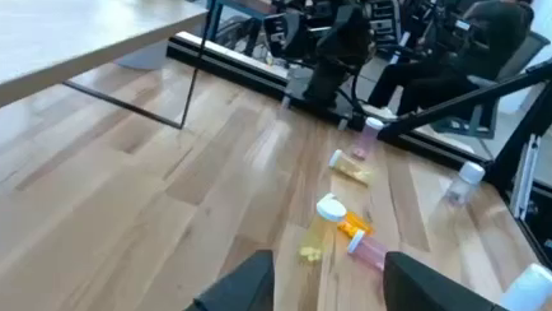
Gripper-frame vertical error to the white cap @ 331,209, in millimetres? 101 mm down
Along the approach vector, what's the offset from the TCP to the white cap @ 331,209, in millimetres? 305 mm
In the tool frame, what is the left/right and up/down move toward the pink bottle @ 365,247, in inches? 2.3 in right; 5.5 in down
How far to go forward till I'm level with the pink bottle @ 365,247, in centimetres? 29.6 cm
